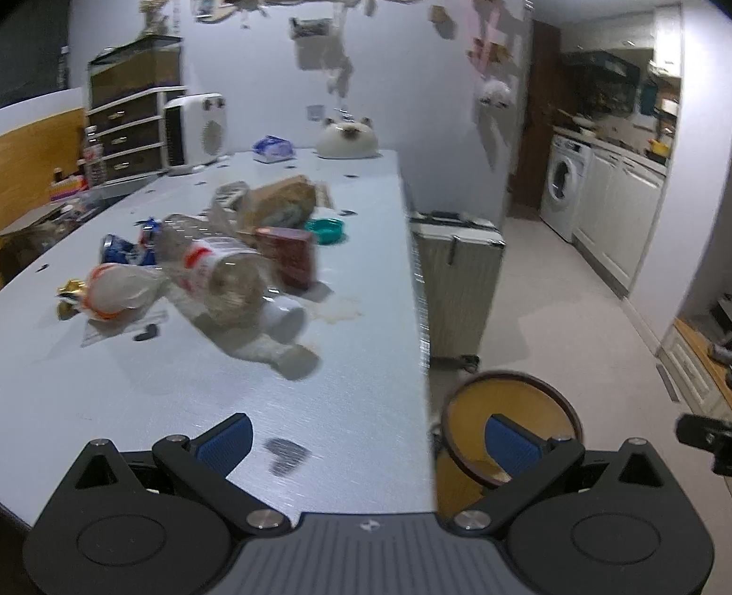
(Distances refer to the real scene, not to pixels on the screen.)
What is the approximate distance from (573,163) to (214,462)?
2.987 metres

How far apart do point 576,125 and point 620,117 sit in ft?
1.420

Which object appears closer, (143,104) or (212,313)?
(212,313)

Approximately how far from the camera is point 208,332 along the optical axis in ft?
0.950

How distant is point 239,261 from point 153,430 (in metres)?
0.144

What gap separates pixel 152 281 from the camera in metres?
0.318

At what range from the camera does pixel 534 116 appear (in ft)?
8.775

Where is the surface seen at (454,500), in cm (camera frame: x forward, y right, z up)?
(50.7, 14.9, -33.6)

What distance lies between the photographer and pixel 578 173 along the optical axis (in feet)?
7.358

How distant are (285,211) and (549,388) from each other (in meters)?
0.519

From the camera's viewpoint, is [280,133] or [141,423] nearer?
[141,423]

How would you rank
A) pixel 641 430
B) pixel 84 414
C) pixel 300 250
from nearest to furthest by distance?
1. pixel 84 414
2. pixel 300 250
3. pixel 641 430

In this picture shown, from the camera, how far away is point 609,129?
232.2cm

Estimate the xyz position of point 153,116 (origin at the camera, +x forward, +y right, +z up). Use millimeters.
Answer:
(848, -655, 584)

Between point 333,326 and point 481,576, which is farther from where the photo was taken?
point 333,326

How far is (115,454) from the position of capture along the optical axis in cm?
7.0

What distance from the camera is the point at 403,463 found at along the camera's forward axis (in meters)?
0.190

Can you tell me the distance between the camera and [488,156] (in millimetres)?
1089

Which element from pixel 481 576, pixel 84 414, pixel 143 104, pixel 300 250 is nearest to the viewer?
pixel 481 576

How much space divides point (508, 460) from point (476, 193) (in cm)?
118.7

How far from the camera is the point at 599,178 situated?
1990mm

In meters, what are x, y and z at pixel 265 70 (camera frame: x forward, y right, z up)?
(0.970, -0.334, 0.773)

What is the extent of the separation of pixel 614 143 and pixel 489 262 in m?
2.238
